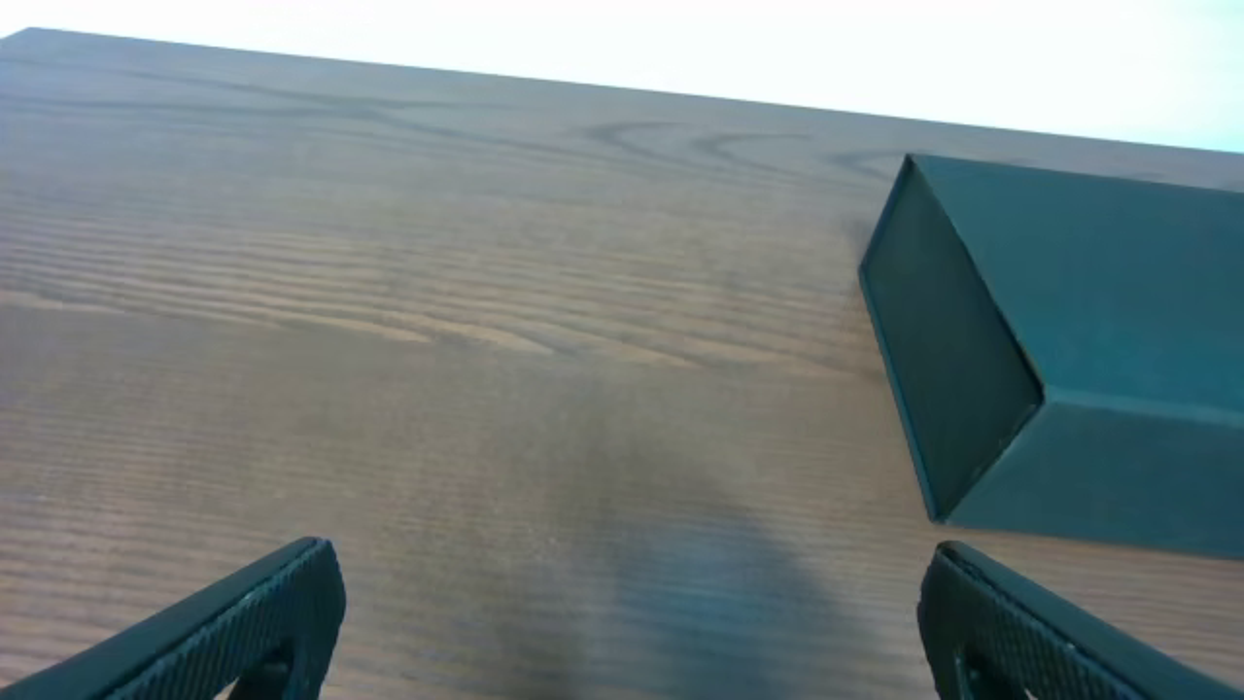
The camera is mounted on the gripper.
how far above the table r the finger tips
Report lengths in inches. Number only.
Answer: 5.5
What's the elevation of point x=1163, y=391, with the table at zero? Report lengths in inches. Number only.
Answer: 3.5
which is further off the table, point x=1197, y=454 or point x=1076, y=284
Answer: point x=1076, y=284
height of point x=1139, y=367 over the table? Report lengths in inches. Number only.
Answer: 3.5
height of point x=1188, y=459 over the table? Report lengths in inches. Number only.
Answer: 2.5
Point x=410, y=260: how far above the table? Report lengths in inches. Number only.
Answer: 0.0
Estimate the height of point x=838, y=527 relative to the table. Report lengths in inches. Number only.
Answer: 0.0
